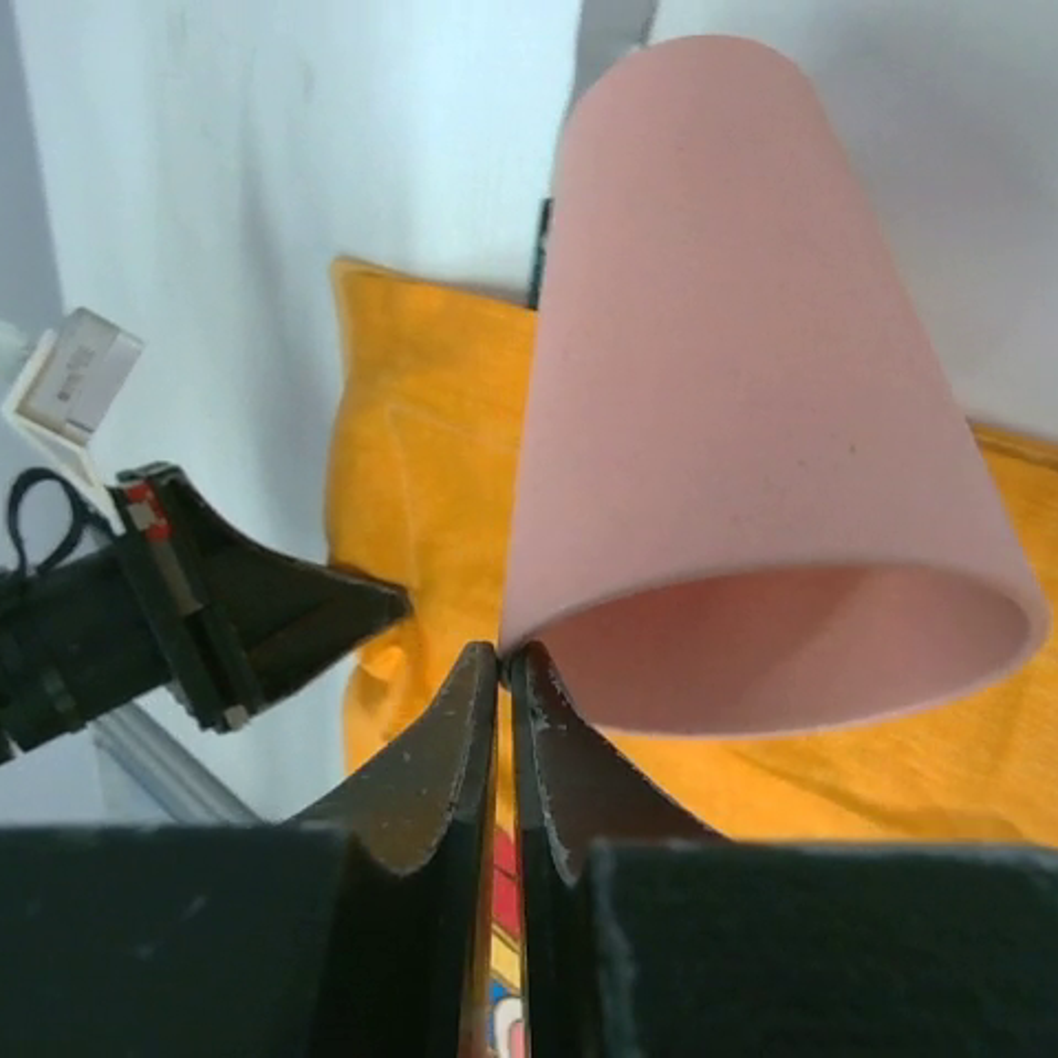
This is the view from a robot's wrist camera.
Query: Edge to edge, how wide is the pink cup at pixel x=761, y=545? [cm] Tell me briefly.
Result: I'd put it at 7.1 cm.
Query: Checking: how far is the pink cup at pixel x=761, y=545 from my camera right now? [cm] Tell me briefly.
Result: 10.8 cm or so.
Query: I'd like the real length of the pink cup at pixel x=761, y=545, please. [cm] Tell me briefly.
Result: Roughly 13.0 cm at its longest.
